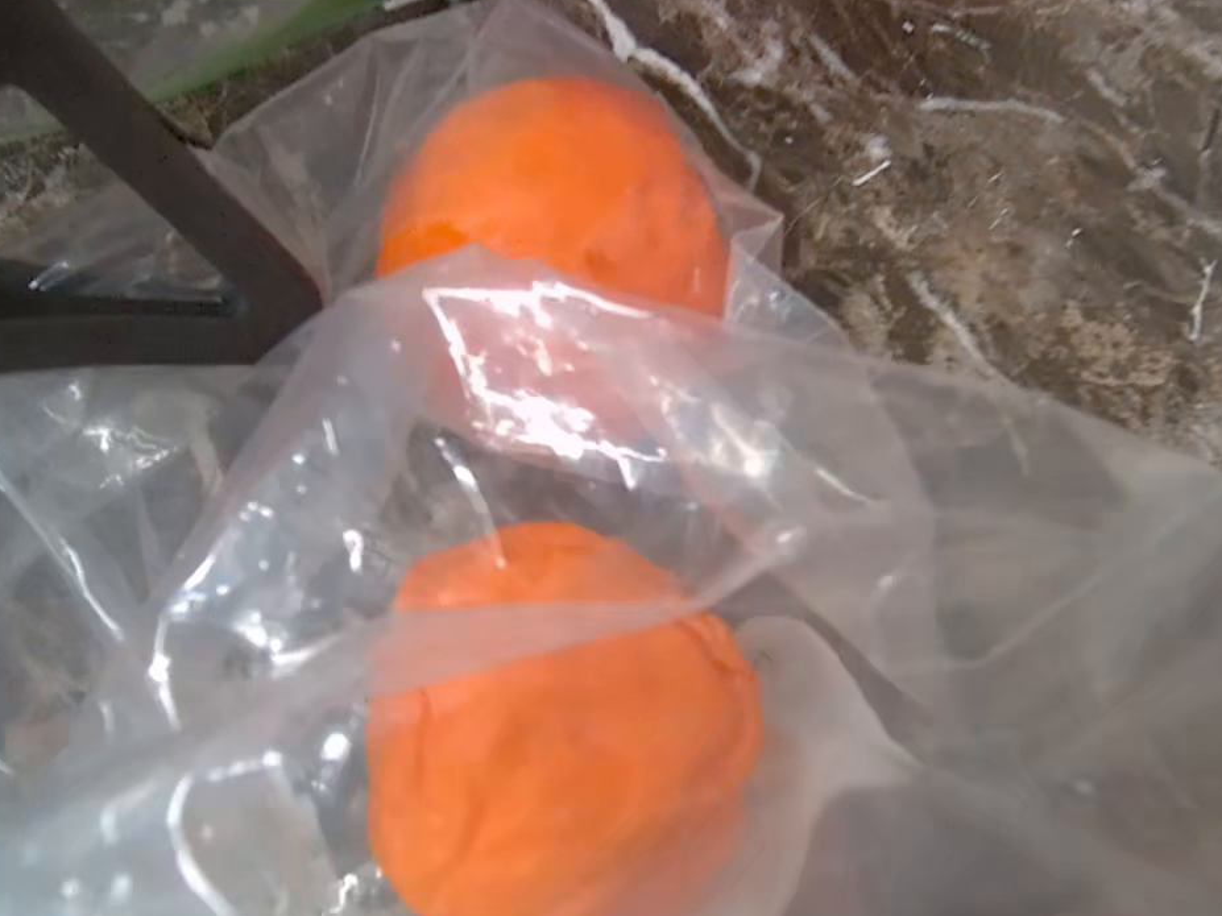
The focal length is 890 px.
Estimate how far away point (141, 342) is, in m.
0.157
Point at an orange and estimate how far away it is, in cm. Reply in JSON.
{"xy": [552, 175], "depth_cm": 16.7}
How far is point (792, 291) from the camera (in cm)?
23.2
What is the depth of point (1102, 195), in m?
0.249
